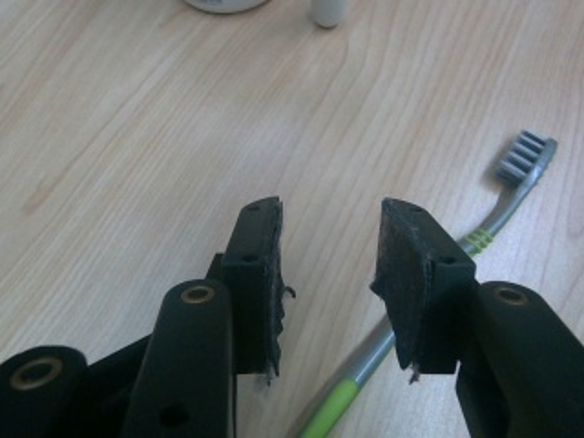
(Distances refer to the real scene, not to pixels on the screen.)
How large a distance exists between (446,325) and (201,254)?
0.387 ft

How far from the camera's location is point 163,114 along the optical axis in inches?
7.67

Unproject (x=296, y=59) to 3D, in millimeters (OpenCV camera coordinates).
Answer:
(2, -81, 202)

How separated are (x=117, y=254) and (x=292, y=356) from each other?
8.8cm

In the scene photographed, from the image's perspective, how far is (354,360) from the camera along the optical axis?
0.158 metres

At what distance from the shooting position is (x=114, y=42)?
0.209m

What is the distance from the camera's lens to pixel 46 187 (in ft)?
0.609

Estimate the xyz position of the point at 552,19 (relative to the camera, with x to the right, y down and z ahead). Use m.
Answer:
(0.136, -0.104, 0.204)

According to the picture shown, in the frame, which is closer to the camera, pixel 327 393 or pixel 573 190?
pixel 327 393

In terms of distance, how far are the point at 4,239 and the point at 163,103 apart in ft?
0.315

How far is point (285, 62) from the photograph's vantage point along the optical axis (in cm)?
20.1

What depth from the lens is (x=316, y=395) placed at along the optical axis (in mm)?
155

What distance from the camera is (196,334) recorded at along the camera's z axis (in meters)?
0.062

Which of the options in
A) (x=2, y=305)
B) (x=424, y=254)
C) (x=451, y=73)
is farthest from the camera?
(x=451, y=73)

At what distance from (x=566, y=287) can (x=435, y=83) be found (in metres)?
0.110

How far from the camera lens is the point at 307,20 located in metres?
0.209

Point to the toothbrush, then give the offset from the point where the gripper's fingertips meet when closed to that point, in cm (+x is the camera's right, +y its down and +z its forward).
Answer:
(375, 353), offset (2.7, 5.7, 4.6)

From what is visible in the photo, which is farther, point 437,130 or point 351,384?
point 437,130
